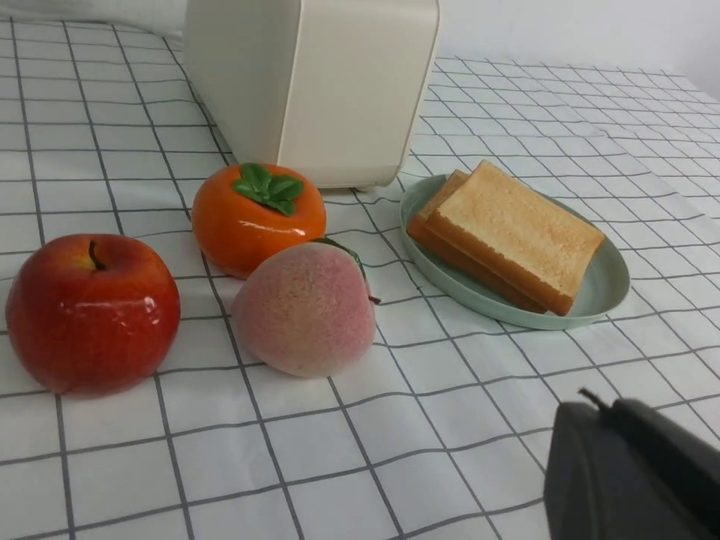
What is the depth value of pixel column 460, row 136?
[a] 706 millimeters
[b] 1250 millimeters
a
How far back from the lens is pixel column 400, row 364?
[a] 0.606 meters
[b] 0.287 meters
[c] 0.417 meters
c
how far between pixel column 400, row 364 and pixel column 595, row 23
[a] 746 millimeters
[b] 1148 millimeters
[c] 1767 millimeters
a
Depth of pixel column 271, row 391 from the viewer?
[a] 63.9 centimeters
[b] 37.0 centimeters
b
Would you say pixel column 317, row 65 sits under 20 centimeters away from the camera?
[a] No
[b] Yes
a
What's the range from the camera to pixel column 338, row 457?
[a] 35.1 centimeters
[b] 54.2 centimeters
a
